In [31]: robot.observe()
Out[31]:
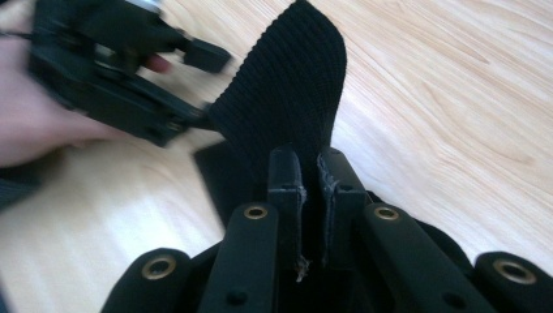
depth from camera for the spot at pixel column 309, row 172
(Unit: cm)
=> ~9.9 cm
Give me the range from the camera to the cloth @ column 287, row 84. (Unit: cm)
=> ~10.5 cm
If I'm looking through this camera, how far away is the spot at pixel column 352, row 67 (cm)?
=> ~25.7 cm
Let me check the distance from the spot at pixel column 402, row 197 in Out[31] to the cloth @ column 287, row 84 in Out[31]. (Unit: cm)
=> ~14.9 cm
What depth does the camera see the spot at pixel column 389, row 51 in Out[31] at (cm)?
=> ~26.1 cm
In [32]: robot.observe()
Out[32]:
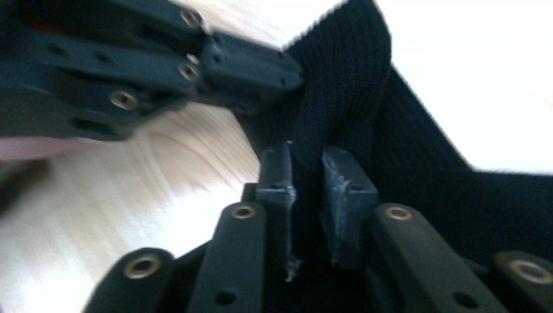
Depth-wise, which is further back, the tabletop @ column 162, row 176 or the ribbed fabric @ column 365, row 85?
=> the tabletop
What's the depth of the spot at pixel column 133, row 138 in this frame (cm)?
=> ~16.2 cm
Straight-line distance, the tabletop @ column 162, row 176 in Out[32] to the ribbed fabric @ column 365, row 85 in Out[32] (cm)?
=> ~11.2 cm
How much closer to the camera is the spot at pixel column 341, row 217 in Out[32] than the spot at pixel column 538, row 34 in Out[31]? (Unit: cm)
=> 18.0 cm
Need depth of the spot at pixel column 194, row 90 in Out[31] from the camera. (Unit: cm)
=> ~26.0 cm
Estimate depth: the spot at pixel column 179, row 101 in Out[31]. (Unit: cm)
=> ~18.7 cm
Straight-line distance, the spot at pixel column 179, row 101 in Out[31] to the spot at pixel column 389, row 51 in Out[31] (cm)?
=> ~19.4 cm
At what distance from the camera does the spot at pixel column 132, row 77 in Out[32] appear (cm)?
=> ~8.9 cm
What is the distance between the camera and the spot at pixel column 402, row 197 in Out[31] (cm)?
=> ~21.0 cm
